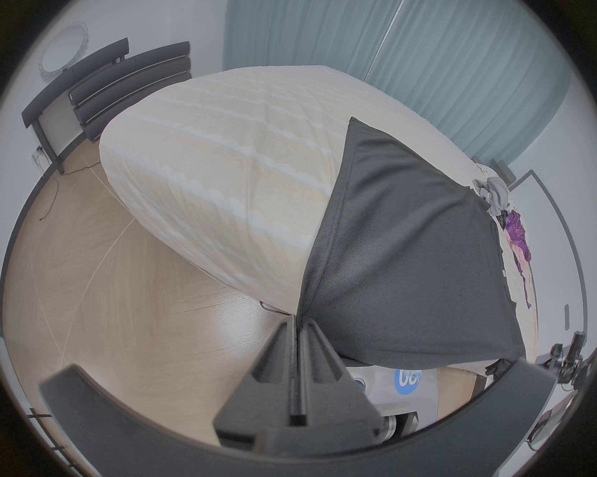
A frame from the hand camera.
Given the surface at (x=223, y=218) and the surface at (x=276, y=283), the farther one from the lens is the surface at (x=276, y=283).
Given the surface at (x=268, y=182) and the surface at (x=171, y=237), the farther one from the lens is the surface at (x=171, y=237).
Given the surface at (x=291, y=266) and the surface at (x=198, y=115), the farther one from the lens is the surface at (x=198, y=115).
